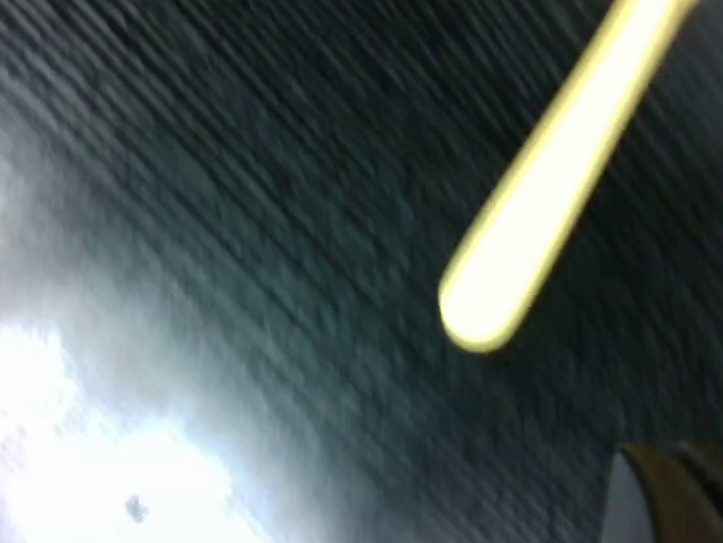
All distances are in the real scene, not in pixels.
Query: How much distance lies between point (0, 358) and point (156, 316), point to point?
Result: ~5.3 centimetres
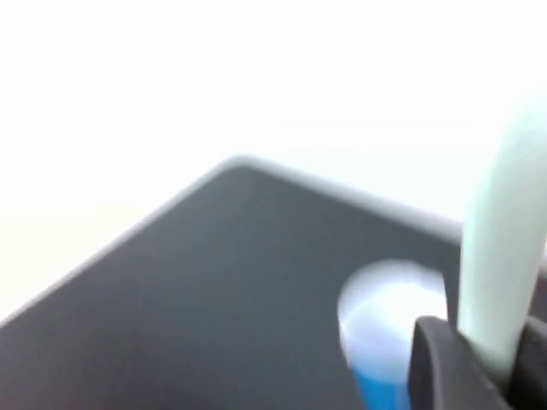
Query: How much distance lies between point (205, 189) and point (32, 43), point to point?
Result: ~27.2 centimetres
